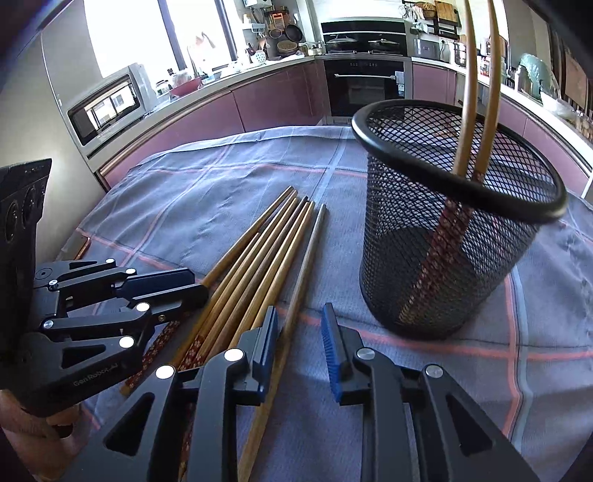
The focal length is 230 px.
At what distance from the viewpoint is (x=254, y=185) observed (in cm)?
22.1

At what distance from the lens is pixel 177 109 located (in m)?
0.60

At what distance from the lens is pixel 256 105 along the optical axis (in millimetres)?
1038

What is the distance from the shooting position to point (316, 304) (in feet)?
0.44

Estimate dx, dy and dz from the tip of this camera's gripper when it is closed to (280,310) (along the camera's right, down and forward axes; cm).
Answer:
(-1.2, -0.4, 0.5)

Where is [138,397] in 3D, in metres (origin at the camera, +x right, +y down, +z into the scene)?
(-0.052, 0.046, 0.049)

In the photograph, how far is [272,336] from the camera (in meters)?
0.10

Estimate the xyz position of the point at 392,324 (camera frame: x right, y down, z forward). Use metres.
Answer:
(0.051, 0.036, 0.111)

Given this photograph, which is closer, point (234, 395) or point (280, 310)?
point (234, 395)

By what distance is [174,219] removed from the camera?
0.703ft

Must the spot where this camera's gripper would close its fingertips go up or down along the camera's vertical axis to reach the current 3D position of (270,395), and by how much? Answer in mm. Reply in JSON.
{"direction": "down", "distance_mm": 35}

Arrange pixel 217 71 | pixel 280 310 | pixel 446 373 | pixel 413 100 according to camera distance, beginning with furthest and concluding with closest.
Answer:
pixel 217 71 → pixel 280 310 → pixel 413 100 → pixel 446 373

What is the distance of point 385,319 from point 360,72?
2.29 metres

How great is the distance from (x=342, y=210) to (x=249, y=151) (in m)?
0.17

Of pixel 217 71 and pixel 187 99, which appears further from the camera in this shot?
pixel 217 71

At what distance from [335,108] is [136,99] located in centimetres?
193.5

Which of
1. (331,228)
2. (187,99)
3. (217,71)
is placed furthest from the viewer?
(217,71)

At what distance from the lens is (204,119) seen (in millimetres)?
740

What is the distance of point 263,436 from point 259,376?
51mm

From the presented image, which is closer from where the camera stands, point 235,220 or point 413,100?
point 413,100

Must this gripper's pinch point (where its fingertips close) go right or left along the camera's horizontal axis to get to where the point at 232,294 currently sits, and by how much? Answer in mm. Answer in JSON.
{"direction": "left", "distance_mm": 43}

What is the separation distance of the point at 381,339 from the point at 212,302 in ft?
0.35

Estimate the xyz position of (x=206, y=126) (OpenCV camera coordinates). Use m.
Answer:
(-0.371, -0.527, 0.763)

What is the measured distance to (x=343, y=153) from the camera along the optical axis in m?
0.23

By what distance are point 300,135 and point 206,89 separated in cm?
78.0

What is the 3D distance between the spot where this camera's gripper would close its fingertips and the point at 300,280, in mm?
25

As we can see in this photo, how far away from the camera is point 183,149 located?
13.29 inches
